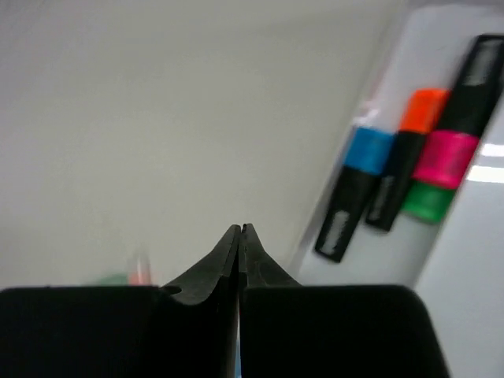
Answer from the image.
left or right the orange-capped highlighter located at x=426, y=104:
right
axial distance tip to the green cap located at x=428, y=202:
46 millimetres
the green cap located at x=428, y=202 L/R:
right
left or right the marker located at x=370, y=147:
right
